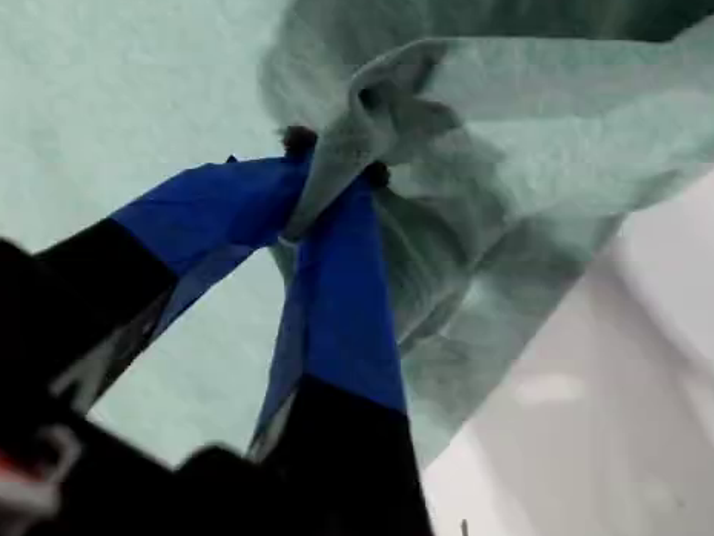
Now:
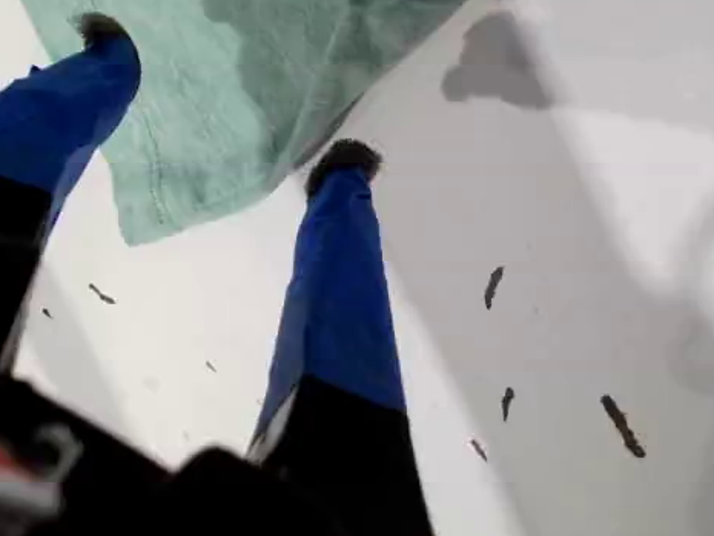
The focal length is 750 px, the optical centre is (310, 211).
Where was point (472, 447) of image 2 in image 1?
out of view
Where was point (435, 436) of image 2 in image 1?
out of view
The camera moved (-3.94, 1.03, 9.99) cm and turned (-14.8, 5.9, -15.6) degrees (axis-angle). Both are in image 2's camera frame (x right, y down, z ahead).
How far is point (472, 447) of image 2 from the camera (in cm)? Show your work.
Same point in image 1: out of view, so can't triangulate
Depth ≈ 18.7 cm
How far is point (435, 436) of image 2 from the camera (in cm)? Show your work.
Same point in image 1: out of view, so can't triangulate
Depth ≈ 19.1 cm
